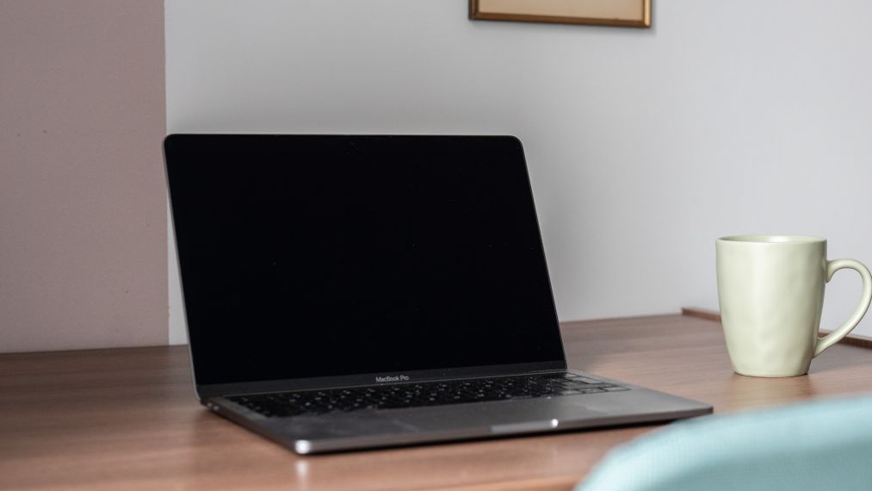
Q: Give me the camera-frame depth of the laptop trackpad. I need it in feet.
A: 3.6 feet
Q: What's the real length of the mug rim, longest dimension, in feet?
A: 0.3 feet
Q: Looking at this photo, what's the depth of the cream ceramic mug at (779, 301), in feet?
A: 4.2 feet
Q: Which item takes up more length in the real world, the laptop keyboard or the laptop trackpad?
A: The laptop keyboard
